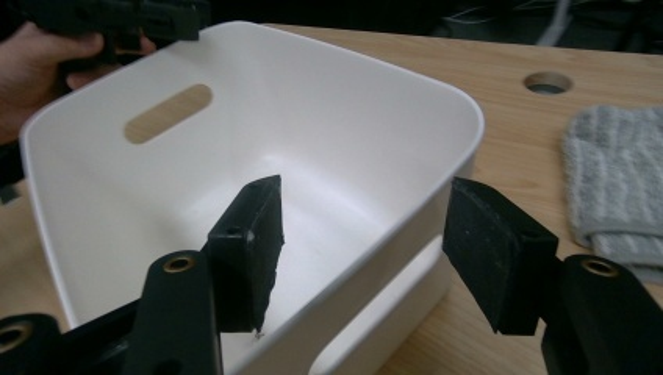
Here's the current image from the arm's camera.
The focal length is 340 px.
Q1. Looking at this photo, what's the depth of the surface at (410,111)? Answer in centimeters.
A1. About 22.2 centimeters.

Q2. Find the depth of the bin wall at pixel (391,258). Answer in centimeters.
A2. Roughly 11.5 centimeters from the viewpoint.

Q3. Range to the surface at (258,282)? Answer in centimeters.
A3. The camera is 7.4 centimeters from the surface at (258,282).

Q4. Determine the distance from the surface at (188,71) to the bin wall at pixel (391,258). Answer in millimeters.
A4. approx 256 millimeters

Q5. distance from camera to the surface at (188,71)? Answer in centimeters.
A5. 28.9 centimeters, roughly.

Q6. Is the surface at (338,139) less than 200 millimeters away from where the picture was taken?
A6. nope

